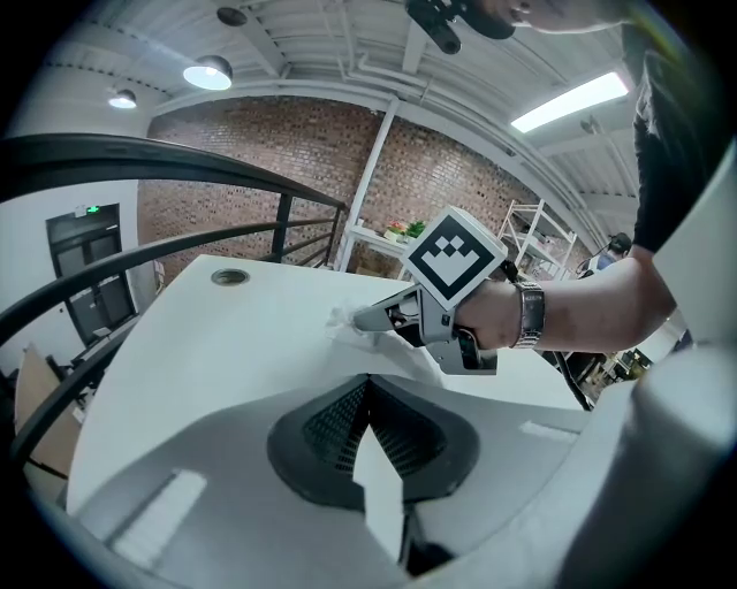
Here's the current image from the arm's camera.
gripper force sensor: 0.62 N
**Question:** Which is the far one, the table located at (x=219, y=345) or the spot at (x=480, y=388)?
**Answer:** Looks like the spot at (x=480, y=388).

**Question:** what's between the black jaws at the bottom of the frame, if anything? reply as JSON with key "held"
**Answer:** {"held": null}

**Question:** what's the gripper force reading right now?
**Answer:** The gripper force sensor reads 0.62 N.

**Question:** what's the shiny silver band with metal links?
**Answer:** It's a wristwatch or metal bracelet on the person's wrist.

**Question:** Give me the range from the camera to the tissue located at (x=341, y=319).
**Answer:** Roughly 256 millimeters.

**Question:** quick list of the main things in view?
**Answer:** white table, gripper, person's arm, black railing, brick wall, door, ceiling lights, shelves

